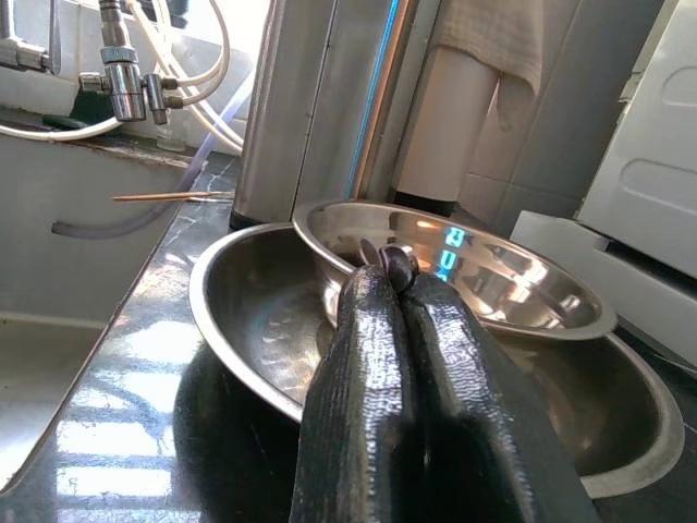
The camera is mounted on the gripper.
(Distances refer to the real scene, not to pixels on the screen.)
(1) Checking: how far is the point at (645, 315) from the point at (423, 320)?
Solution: ~39.3 centimeters
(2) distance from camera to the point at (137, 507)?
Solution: ~11.0 centimeters
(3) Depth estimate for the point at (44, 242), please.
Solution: ~48.0 centimeters
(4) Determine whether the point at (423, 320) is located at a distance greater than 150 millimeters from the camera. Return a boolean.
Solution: false
